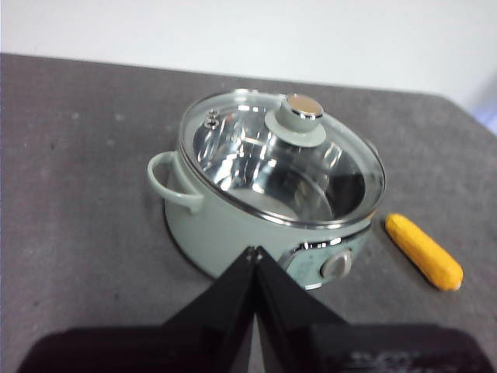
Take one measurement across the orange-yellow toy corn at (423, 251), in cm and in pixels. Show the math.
Real span ≈ 4.2 cm
Opposite edges: (413, 261), (434, 241)
Apparent span = √((434 − 413)² + (261 − 241)²) = 29 px
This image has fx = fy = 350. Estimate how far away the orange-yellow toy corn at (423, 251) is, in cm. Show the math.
Depth = focal length × real span ÷ apparent span = 350 × 4.2 ÷ 29 = 50.7 cm
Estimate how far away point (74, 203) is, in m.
0.440
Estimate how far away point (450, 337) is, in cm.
5.5
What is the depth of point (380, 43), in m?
0.885
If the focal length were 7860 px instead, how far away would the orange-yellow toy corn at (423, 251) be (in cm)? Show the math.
Depth = focal length × real span ÷ apparent span = 7860 × 4.2 ÷ 29 = 1138.3 cm
